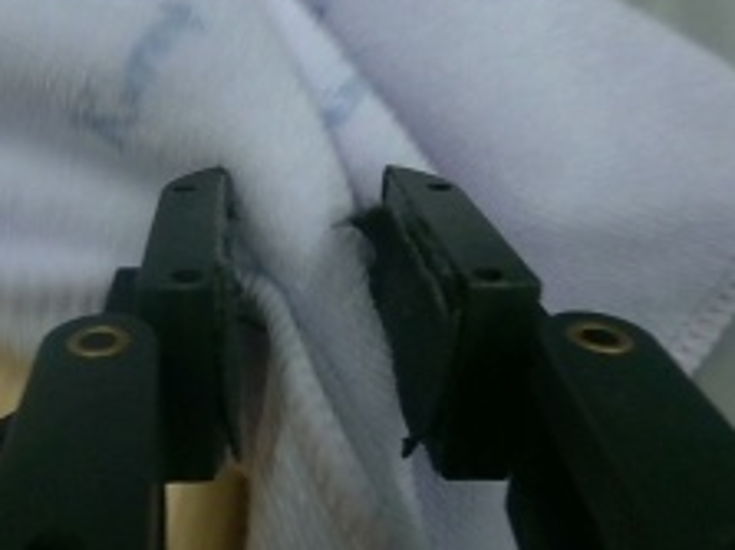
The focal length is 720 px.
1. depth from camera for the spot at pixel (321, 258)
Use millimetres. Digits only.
102
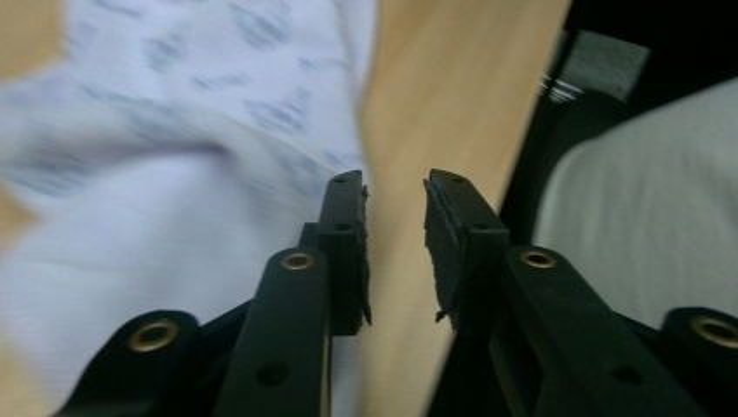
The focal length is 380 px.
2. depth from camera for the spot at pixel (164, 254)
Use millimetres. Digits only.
155
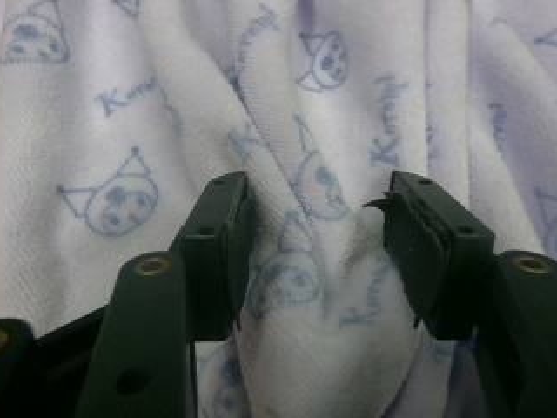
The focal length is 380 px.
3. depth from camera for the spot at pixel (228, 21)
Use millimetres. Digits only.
130
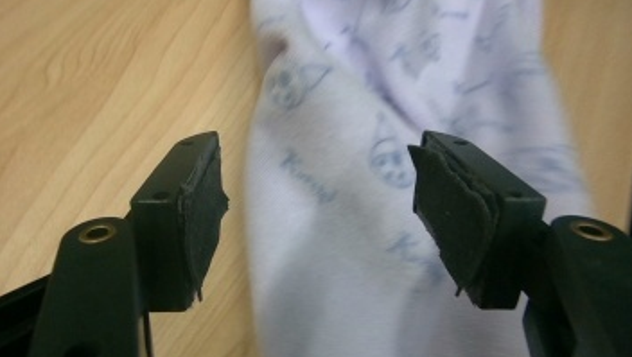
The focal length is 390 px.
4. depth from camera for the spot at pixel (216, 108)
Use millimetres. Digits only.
191
